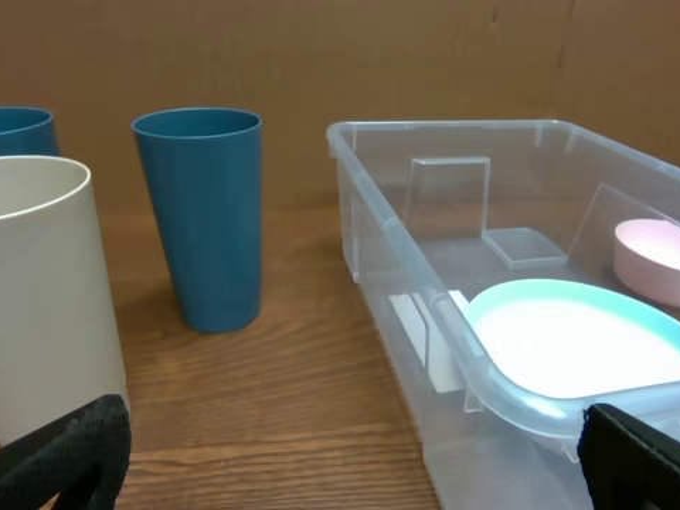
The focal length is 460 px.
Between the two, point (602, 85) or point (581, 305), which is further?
point (602, 85)

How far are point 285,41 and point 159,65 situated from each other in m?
0.142

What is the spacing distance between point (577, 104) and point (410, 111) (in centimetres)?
23.0

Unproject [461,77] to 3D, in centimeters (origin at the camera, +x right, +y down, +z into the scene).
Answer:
(15.0, -21.9, 56.1)

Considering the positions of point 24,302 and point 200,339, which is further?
point 200,339

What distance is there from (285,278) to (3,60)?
0.379 m

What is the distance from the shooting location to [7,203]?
260 millimetres

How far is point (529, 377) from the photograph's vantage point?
0.320 meters

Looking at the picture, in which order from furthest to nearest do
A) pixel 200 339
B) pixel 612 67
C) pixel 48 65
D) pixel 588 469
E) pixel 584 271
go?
pixel 612 67
pixel 48 65
pixel 584 271
pixel 200 339
pixel 588 469

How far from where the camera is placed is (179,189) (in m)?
0.312

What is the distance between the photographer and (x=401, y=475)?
0.270 m

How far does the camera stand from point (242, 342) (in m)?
0.374

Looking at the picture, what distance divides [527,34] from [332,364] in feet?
1.523

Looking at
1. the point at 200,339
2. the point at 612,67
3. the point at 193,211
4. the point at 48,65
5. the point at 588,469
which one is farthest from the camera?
the point at 612,67

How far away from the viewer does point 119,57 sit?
506 millimetres

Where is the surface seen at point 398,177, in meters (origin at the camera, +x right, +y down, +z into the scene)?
(0.063, -0.082, 0.491)

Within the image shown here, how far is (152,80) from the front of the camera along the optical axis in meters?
0.521

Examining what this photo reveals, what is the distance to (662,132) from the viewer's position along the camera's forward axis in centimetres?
63.3

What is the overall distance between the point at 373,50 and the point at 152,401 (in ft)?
1.427

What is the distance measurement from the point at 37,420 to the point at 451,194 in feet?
1.360

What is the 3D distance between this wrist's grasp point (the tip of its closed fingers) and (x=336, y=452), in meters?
0.208

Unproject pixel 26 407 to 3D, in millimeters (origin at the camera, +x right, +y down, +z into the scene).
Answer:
(-159, 77, 238)

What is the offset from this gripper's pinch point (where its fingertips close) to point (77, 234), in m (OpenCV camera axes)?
(-0.126, -0.044, 0.125)

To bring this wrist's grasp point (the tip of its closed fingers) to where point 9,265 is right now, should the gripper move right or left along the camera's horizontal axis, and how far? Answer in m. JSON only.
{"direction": "left", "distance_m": 0.143}

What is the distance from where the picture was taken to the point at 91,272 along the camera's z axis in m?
0.236

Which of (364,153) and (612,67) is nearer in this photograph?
(364,153)

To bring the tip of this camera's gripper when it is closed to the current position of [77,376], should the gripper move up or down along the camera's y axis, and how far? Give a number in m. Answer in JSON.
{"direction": "down", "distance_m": 0.029}
